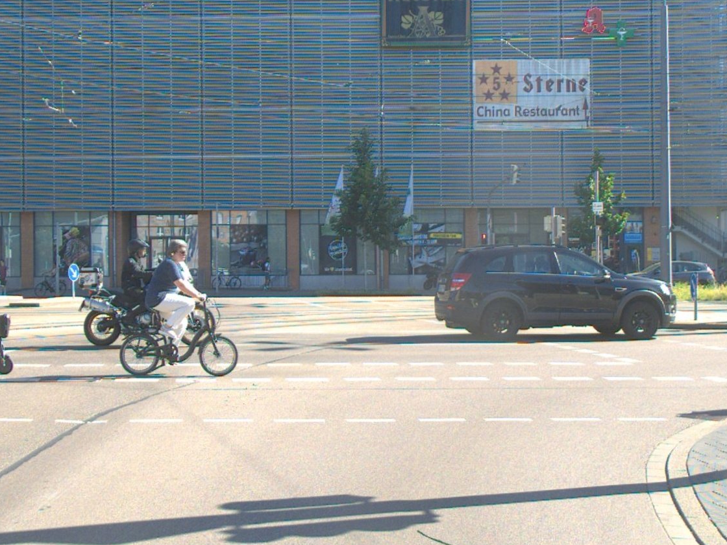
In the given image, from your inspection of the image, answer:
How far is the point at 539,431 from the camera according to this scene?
9620mm

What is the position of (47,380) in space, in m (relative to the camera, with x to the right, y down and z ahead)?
(-3.81, 1.24, 12.61)

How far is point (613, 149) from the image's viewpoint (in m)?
62.5

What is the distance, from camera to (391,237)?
6312cm

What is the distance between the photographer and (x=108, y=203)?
205ft

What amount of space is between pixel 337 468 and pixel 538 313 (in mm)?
12193

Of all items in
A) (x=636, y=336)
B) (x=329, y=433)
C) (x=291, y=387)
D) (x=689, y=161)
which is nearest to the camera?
(x=329, y=433)

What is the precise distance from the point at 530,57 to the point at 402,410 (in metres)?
54.2

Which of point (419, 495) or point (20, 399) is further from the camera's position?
point (20, 399)

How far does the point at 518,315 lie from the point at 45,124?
49.5 metres

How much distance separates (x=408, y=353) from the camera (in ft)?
54.1

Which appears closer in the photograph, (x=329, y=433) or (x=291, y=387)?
(x=329, y=433)

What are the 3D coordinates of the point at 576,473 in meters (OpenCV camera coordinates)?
(1.59, 1.44, 7.89)

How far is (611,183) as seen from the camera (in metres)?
62.5

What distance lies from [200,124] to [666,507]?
57.9 meters

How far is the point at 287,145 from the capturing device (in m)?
62.4

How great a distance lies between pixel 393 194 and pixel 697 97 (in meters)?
19.8

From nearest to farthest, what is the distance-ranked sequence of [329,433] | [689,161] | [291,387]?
[329,433]
[291,387]
[689,161]

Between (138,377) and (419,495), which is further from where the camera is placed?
(138,377)

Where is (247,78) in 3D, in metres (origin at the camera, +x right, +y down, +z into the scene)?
(-6.96, -11.12, 62.87)

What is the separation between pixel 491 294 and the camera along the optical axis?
19.3 metres

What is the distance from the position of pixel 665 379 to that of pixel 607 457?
5.21 metres

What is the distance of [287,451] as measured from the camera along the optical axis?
850 centimetres
